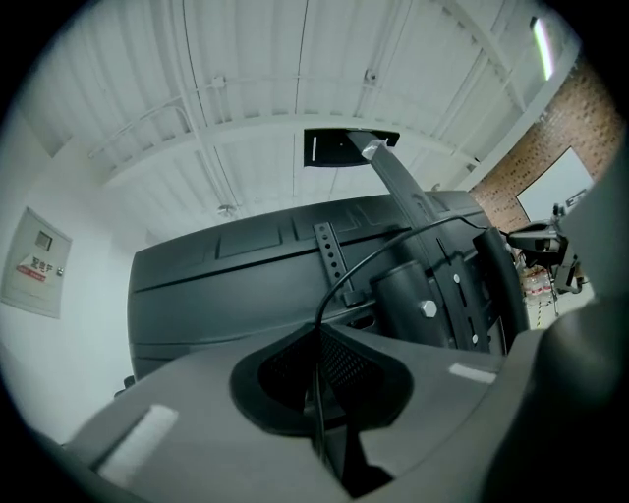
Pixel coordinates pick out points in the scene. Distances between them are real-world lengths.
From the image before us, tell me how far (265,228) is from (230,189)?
162.9cm

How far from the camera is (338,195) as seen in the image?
218.3cm

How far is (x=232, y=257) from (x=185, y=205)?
1925mm

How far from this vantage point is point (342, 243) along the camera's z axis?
0.271 meters

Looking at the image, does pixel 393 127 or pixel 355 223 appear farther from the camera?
pixel 393 127

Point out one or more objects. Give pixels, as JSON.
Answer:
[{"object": "thin black cable", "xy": [363, 262]}]

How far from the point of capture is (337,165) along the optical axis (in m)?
0.362

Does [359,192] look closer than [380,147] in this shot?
No

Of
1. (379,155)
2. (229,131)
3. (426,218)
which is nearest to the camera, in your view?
(426,218)

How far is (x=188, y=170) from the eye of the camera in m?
1.080

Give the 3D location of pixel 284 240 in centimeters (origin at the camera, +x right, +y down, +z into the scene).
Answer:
(-5.4, -2.4, 27.3)

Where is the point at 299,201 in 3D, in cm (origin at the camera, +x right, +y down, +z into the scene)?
(-20.7, -74.2, 208.5)

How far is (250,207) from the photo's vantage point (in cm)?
188.5

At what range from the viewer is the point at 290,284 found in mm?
230

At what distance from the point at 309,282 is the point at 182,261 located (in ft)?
0.866

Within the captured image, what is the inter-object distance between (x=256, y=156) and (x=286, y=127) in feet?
1.514

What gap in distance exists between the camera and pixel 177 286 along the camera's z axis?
220mm

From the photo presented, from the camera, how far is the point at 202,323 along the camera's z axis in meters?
0.195
